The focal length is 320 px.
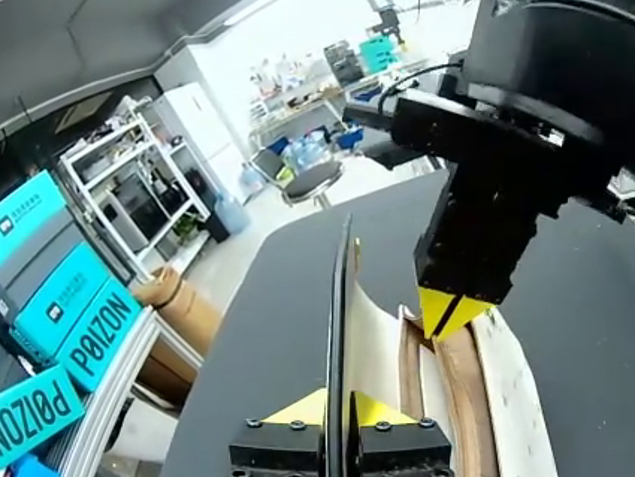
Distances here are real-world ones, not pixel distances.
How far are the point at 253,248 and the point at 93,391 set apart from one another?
235.8 cm

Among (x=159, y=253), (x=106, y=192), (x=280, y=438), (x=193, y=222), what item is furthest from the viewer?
(x=193, y=222)

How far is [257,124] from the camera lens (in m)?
4.84

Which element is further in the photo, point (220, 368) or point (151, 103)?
point (151, 103)

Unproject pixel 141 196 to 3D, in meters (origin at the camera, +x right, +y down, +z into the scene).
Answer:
(-1.834, -0.486, 2.921)

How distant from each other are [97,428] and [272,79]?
527.9cm

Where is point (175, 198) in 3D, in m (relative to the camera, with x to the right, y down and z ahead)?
(-1.645, -0.505, 3.406)

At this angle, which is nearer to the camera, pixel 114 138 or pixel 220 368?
pixel 220 368

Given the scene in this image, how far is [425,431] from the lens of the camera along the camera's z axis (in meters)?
0.07

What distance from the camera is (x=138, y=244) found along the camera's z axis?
2.70 metres

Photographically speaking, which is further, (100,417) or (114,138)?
(114,138)

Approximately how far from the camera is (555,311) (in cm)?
25.3

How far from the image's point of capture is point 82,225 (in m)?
2.02

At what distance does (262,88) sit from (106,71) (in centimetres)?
260.7

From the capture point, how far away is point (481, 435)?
162mm

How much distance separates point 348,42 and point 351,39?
7.5 cm

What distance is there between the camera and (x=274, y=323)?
479mm

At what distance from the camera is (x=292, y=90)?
4812 mm

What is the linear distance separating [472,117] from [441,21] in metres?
4.61

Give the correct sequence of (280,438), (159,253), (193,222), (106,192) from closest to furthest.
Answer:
(280,438)
(106,192)
(159,253)
(193,222)

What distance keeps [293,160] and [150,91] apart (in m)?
2.95

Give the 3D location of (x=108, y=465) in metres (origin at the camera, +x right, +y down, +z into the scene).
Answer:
(-0.853, 0.834, 0.787)

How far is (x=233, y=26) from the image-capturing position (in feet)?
14.19
